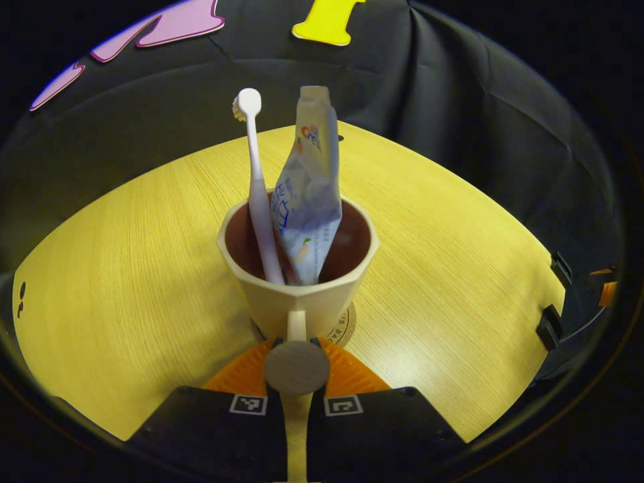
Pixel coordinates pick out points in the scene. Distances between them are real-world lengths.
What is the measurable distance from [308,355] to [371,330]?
98 mm

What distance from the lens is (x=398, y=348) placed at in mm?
155

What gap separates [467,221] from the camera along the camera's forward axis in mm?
271

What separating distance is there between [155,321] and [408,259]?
10.41 inches

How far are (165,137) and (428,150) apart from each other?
64.8cm

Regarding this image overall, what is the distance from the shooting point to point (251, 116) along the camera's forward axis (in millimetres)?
115

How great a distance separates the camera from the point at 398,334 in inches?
6.44

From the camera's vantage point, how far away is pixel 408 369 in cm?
14.2

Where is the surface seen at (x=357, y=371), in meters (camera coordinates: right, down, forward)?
(0.020, 0.074, 0.089)

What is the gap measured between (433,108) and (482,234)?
0.45 m

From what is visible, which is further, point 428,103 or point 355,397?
point 428,103

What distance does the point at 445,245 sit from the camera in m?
0.23

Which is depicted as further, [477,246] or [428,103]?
[428,103]

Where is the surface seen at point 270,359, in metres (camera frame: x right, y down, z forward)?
(-0.022, 0.060, 0.080)

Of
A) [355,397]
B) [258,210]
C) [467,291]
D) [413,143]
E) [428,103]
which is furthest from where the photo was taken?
[413,143]

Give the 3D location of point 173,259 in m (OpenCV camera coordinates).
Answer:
(-0.159, 0.022, 0.190)

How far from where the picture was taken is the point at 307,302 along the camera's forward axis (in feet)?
0.30

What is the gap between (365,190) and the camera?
0.29 m

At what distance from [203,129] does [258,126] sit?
123mm

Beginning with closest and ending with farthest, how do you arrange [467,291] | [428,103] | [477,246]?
[467,291]
[477,246]
[428,103]

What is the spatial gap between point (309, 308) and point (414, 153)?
0.46 m

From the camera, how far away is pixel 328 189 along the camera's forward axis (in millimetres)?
90

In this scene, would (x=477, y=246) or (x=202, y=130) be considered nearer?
(x=477, y=246)
